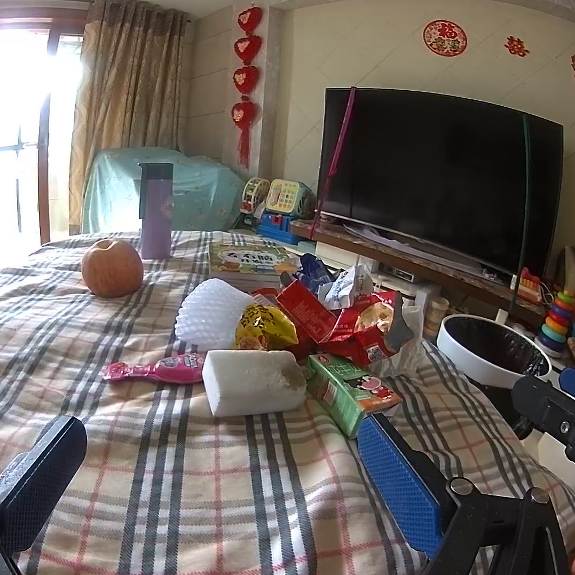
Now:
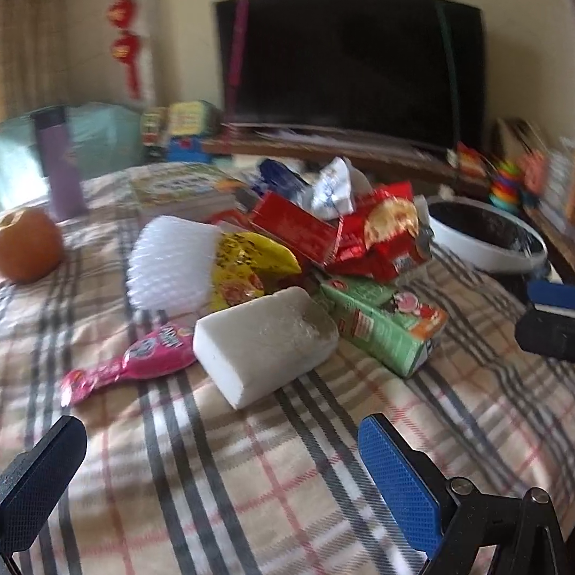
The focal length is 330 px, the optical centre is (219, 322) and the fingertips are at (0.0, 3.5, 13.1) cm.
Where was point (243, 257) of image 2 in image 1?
[258, 321]
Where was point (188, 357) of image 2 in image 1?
[198, 376]
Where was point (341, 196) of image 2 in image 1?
[344, 293]
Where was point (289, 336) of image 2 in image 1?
[265, 380]
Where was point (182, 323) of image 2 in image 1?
[204, 357]
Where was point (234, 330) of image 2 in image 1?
[229, 364]
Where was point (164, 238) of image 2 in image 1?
[210, 294]
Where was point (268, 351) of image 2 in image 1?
[246, 385]
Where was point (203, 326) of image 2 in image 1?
[209, 356]
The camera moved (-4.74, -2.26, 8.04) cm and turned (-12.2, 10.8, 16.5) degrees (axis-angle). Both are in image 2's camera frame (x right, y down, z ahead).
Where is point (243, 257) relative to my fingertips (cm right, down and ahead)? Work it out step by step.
In image 1: (258, 321)
Lens distortion: small
Corrected for the turn = (258, 321) rotated by (12.2, -10.8, -16.5) degrees = (184, 248)
Shift in x = 184 - 243 = -59 px
Pixels from centre = 184 - 219 = -35 px
Depth = (focal length * move right - pixels from centre * move ahead) / shift = (330 * (-4.74) - (-35) * 8.04) / (-59) = (-1564.2 - (-281.4)) / (-59) = -1282.8 / (-59) = 21.7 cm
Right of the camera = (x - centre x) * depth / focal length = (243 - 219) * 21.7 / 330 = 1.6 cm
Down from the camera = (y - centre y) * depth / focal length = (257 - 322) * 21.7 / 330 = -4.3 cm
From the fingertips = (right, down, depth) - fingertips = (1.6, -4.3, 21.7) - (0.0, 3.5, 13.1) = (1.6, -7.8, 8.6) cm
Would closing now pinch that exact spot? no
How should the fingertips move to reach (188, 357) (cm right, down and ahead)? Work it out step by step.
In image 1: (198, 376)
Lens distortion: small
Corrected for the turn = (198, 376) rotated by (12.2, -10.8, -16.5) degrees = (142, 319)
Shift in x = 142 - 188 = -46 px
Pixels from centre = 142 - 219 = -77 px
Depth = (focal length * move right - pixels from centre * move ahead) / shift = (330 * (-4.74) - (-77) * 8.04) / (-46) = (-1564.2 - (-619.08)) / (-46) = -945.12 / (-46) = 20.5 cm
Right of the camera = (x - centre x) * depth / focal length = (188 - 219) * 20.5 / 330 = -1.9 cm
Down from the camera = (y - centre y) * depth / focal length = (357 - 322) * 20.5 / 330 = 2.2 cm
From the fingertips = (right, down, depth) - fingertips = (-1.9, 2.2, 20.5) - (0.0, 3.5, 13.1) = (-1.9, -1.3, 7.4) cm
Would closing now pinch that exact spot? no
